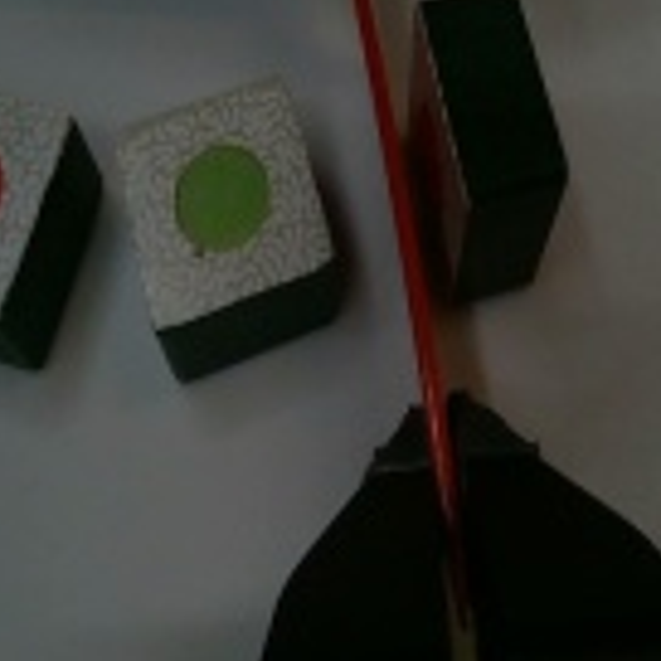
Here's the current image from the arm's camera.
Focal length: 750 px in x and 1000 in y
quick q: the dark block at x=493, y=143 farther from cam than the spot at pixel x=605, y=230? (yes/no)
No
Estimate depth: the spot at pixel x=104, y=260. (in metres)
0.163 metres, roughly.
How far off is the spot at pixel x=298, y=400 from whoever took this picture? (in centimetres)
It's about 15.1 centimetres away.
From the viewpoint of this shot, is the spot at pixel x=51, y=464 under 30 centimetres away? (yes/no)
Yes
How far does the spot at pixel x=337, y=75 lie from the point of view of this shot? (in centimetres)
It's about 17.3 centimetres away.
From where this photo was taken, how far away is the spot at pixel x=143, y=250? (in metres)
I'd say 0.141 metres.
